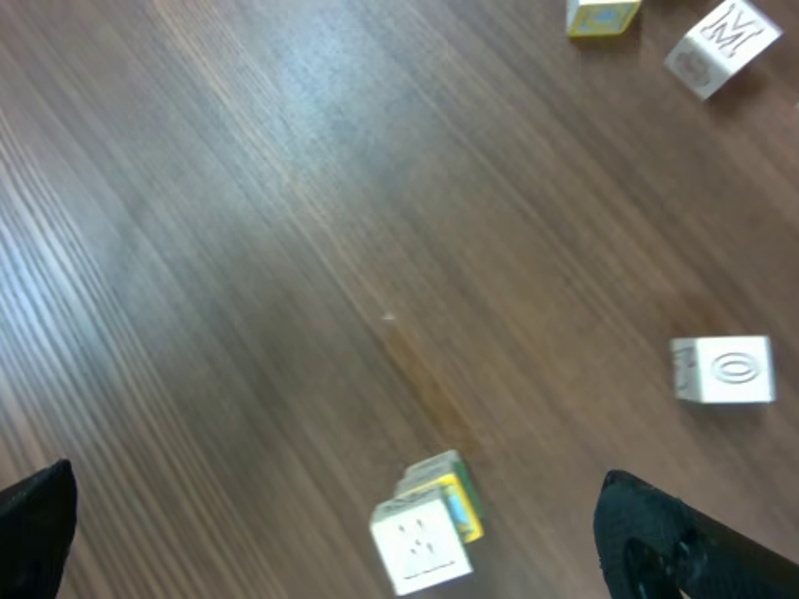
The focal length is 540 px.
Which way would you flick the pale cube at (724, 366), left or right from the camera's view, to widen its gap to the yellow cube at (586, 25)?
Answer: right
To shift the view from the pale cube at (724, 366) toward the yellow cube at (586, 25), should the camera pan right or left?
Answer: left
